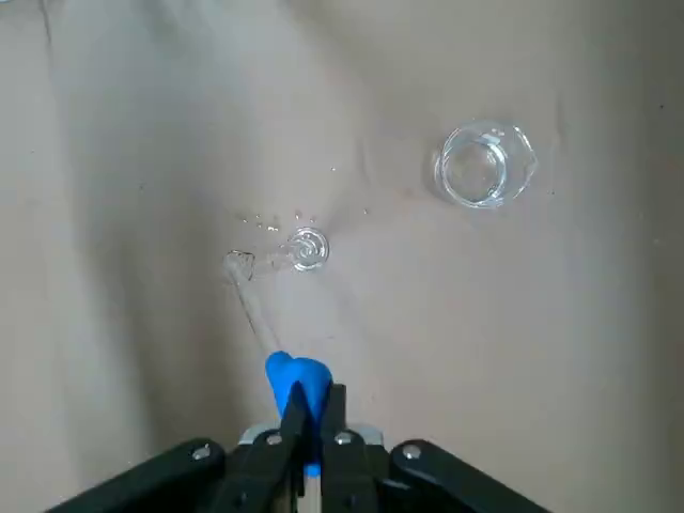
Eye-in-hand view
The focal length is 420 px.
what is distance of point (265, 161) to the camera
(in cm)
57.3 centimeters.
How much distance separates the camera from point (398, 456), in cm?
Close to 10.2 centimeters.
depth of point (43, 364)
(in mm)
It's about 660 millimeters away.
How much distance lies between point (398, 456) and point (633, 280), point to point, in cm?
That's roughly 55.0 centimeters.
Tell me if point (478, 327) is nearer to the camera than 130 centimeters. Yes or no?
yes
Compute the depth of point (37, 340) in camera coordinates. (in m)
Depth: 0.657 meters.
